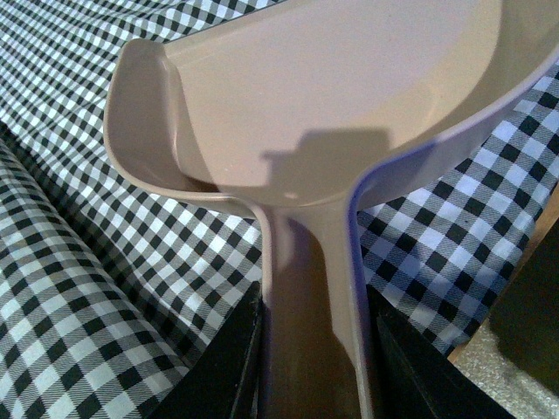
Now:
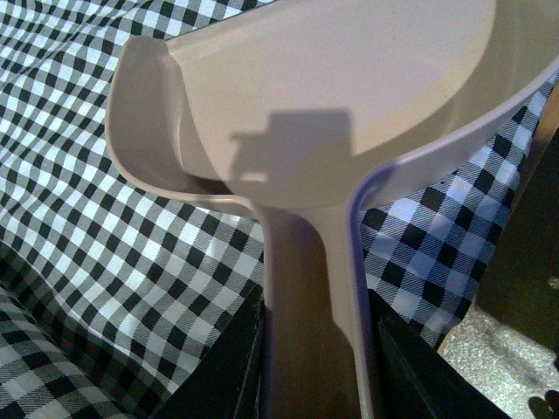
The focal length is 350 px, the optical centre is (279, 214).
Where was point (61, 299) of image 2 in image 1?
[137, 274]
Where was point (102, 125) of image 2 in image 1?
hidden
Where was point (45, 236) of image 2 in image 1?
[129, 221]
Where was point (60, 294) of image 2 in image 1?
[137, 270]
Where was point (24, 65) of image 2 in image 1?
hidden
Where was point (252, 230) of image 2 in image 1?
hidden
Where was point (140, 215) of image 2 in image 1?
[211, 214]
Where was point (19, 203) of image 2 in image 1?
[110, 192]
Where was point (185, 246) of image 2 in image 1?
[246, 245]
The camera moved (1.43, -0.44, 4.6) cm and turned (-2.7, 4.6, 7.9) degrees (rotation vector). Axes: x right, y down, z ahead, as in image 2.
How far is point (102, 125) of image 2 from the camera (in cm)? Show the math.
Match in image 1: hidden, so can't triangulate
Depth by eye ~ 26.0 cm
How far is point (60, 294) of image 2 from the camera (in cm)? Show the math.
Match in image 1: (137, 270)
Lens distortion: small
Corrected for the turn = (137, 270) rotated by (2.7, -4.6, -7.9) degrees = (113, 276)
Parallax in x = 113 - 60 = 53 px
Pixels from centre = 113 - 279 = -166 px
Depth = (focal length * move right - pixels from centre * move ahead) / parallax = (350 * 1.43 - (-166) * 4.6) / 53 = (500.5 - (-763.6)) / 53 = 1264.1 / 53 = 23.9 cm
